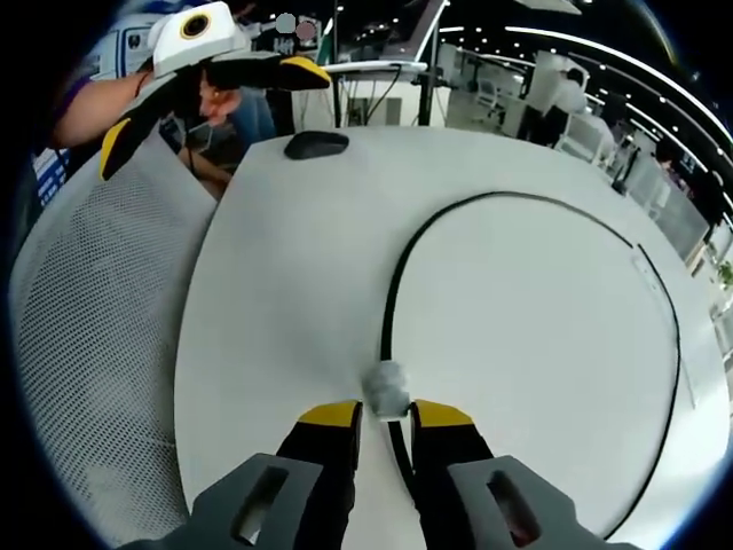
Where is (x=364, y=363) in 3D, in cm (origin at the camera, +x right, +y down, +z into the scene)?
(-0.7, 4.7, 13.9)

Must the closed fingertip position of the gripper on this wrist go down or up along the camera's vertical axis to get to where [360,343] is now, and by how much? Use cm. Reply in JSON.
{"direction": "up", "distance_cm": 2.6}

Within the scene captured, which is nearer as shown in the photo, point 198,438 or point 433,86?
point 198,438

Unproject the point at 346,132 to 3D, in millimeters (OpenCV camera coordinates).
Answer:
(-59, -293, 397)

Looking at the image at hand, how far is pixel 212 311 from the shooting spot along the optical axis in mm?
155

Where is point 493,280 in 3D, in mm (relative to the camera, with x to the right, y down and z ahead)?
(95, -4, 183)

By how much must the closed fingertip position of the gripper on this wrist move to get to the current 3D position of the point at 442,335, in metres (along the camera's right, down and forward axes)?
(0.039, -0.029, 0.027)

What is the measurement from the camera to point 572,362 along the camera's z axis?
136 mm

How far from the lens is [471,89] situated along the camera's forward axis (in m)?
3.386

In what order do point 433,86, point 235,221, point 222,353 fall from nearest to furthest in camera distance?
1. point 222,353
2. point 235,221
3. point 433,86

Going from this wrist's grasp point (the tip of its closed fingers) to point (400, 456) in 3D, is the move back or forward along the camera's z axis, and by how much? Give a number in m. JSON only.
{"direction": "back", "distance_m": 0.022}

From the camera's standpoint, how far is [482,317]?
16.1 cm

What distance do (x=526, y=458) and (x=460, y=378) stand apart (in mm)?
73

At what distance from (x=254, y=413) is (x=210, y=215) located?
242mm

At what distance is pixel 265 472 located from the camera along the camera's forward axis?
4.8 cm

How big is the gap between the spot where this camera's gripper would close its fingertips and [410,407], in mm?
28

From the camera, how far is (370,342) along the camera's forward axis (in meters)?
0.148

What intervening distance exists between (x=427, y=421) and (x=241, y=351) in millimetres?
123

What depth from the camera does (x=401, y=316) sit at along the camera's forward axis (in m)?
0.160

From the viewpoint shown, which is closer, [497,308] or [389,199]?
[497,308]

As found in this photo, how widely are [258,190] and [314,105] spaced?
1.371m

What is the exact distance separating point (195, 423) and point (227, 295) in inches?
3.99

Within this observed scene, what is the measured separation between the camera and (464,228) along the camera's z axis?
222 millimetres

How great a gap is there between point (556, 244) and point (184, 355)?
0.370m

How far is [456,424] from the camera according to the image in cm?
7.9

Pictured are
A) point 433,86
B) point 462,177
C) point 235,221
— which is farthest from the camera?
point 433,86

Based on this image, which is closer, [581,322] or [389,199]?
[581,322]
